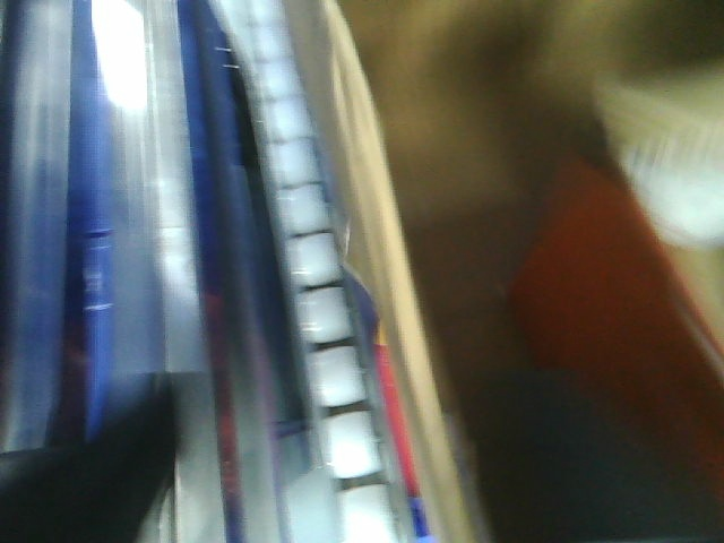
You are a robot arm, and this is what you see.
Distance from camera: which is greater, the spot at (183, 347) or the spot at (588, 428)? Answer in a sentence. The spot at (183, 347) is farther.
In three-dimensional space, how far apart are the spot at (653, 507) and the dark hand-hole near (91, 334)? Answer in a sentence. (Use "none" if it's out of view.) none
Where in the image do you see the white roller track, and how far from the camera (in cm)? (Use "none" if it's out of view.) (322, 341), 31 cm
